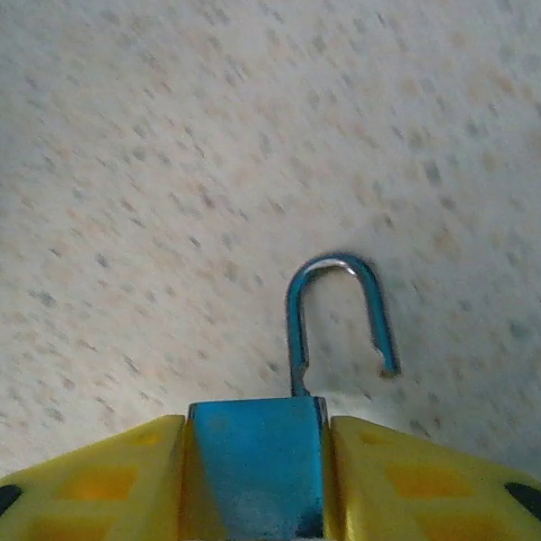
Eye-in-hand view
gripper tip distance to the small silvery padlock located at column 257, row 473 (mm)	14
